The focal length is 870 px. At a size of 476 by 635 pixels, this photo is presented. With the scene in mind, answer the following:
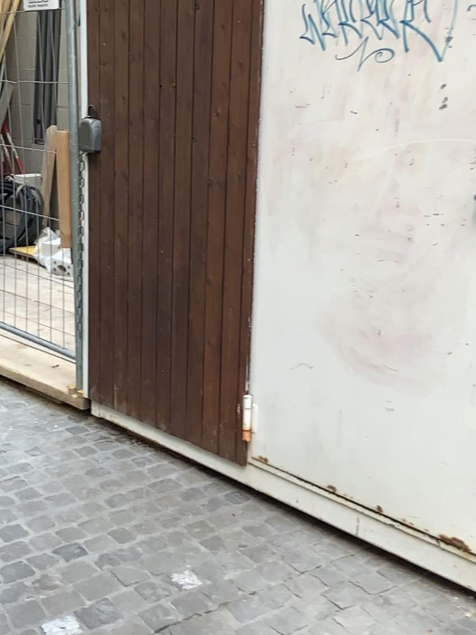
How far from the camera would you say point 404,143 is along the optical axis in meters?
2.47

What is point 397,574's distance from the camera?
108 inches

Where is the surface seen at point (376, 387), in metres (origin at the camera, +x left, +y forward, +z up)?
(-0.43, 2.70, -0.21)

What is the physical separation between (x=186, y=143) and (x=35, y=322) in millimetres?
1946

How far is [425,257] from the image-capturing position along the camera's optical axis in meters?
2.50

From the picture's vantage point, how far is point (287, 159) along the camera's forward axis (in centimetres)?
278

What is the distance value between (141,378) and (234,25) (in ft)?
4.73

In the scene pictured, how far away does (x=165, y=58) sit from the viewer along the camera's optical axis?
3081 millimetres

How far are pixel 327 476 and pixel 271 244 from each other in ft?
2.59

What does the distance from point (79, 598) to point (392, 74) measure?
1.76 meters

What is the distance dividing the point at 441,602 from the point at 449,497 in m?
0.31

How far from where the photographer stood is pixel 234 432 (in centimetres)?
315

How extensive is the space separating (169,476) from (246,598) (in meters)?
0.84

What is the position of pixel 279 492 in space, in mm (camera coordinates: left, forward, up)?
(-142, 3042, -607)

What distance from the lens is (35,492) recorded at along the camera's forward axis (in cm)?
315

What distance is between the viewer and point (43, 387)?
13.3ft

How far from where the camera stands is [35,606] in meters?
2.50

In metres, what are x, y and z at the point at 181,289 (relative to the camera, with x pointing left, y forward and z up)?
(0.21, 3.22, 0.10)
